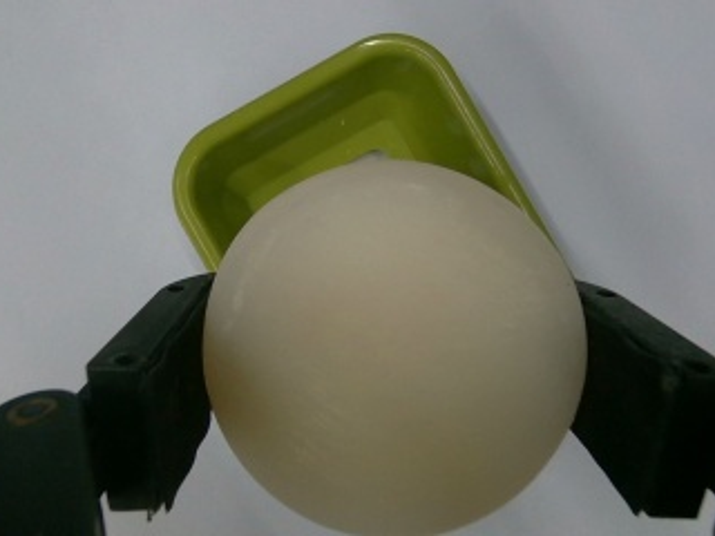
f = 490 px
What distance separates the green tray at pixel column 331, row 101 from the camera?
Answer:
15 cm
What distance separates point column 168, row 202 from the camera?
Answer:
18 cm
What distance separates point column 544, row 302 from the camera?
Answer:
8 cm
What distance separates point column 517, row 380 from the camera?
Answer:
7 cm
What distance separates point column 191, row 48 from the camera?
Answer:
18 cm
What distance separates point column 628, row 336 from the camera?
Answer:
7 cm
